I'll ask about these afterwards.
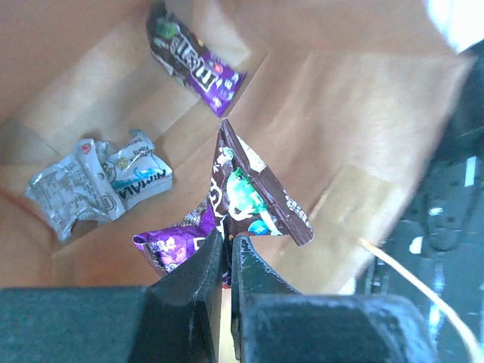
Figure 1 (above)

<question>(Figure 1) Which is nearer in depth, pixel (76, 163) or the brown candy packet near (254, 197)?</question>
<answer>The brown candy packet near (254, 197).</answer>
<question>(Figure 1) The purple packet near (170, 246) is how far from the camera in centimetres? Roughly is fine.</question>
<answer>Approx. 13 centimetres.</answer>
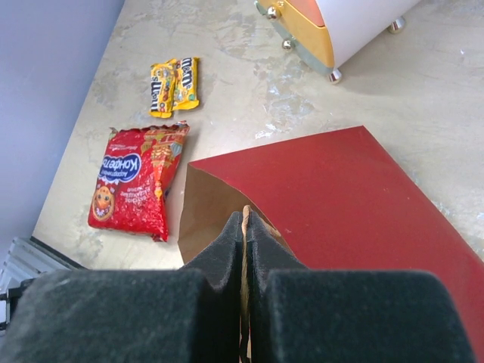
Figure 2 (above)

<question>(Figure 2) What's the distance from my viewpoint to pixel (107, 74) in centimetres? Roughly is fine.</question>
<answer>Approx. 77 centimetres.</answer>
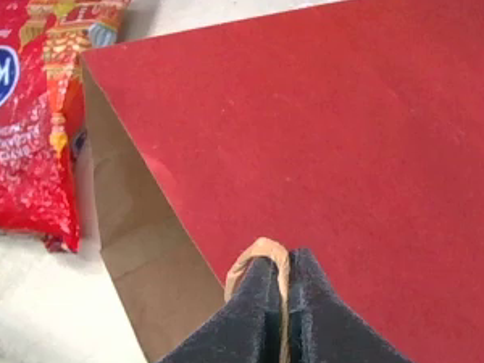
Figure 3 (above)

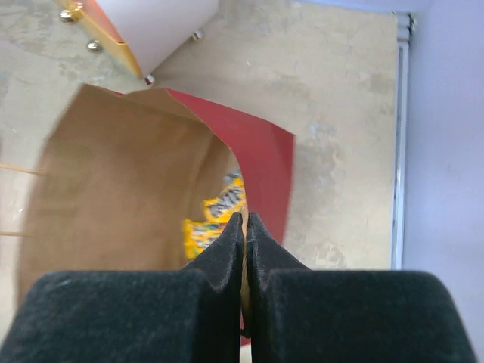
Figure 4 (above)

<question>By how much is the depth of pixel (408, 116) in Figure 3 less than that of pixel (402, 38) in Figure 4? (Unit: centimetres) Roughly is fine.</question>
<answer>34 centimetres.</answer>
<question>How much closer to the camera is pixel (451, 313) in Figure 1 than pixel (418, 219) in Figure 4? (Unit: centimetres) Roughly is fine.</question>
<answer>22 centimetres.</answer>
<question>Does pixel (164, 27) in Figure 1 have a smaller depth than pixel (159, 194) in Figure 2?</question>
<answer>Yes.</answer>
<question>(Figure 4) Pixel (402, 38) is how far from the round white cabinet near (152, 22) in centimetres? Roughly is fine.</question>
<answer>Approx. 49 centimetres.</answer>
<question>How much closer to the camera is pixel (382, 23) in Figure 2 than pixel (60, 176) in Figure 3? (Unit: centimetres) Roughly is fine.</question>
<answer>11 centimetres.</answer>
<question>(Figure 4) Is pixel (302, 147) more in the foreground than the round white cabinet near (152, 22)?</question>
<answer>No.</answer>
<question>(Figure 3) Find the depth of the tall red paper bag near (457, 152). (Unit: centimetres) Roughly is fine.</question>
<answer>Approx. 24 centimetres.</answer>
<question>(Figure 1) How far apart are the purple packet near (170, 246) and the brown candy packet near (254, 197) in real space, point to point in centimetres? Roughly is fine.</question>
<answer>Approx. 4 centimetres.</answer>
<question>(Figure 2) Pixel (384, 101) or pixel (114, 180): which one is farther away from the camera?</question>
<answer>Pixel (114, 180).</answer>
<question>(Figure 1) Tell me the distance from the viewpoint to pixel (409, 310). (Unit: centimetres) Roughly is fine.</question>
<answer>Approx. 3 centimetres.</answer>
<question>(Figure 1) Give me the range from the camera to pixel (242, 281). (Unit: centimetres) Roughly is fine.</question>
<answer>Approx. 8 centimetres.</answer>
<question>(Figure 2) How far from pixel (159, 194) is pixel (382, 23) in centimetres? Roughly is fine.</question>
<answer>Approx. 44 centimetres.</answer>
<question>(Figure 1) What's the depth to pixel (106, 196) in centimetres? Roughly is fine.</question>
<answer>Approx. 29 centimetres.</answer>
